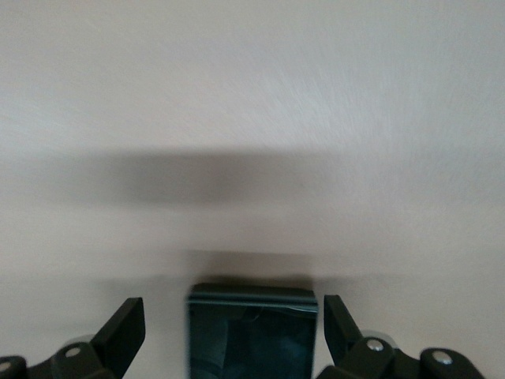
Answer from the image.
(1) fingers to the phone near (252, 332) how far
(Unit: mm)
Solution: 20
